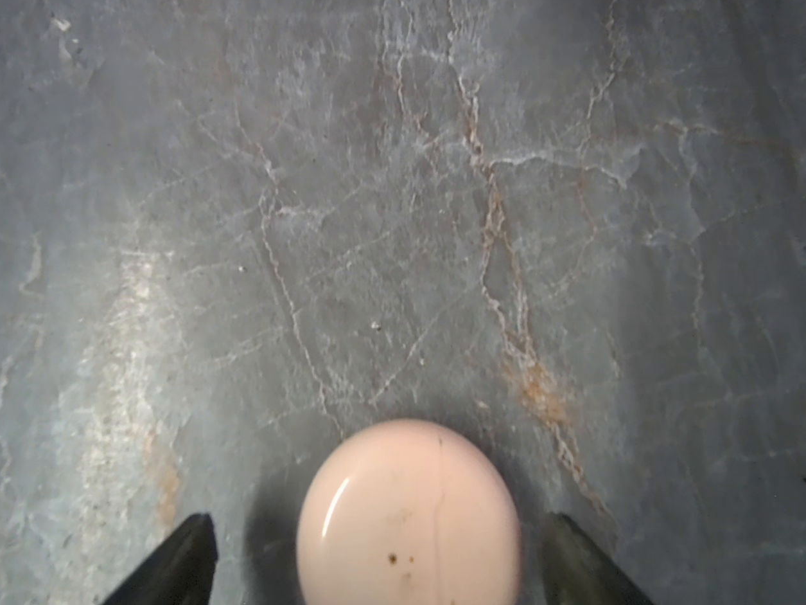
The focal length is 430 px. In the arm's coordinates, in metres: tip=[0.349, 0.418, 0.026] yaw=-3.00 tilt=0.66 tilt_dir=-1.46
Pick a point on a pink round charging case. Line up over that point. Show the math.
Pink round charging case: pixel (408, 562)
Going straight down, the gripper lands at: (374, 542)
Gap right in the image ≈ 0.007 m
Gap up in the image ≈ -0.002 m
Image right, in the arm's axes = (cos(yaw), sin(yaw)) = (cos(-3.00), sin(-3.00)) = (-0.990, -0.141)
Image up, in the arm's axes = (-sin(yaw), cos(yaw)) = (0.141, -0.990)
Move = gap right * image right + gap up * image up = 0.007 * (-0.990, -0.141) + (-0.002) * (0.141, -0.990) = (-0.007, 0.001) m
Target = tip + move = (0.349, 0.418) + (-0.007, 0.001) = (0.342, 0.419) m
Distance to move = sqrt((-0.007)^2 + 0.001^2) = 0.007 m
Lined up to begin with (within 0.02 m)? 0.007 < 0.02, so yes
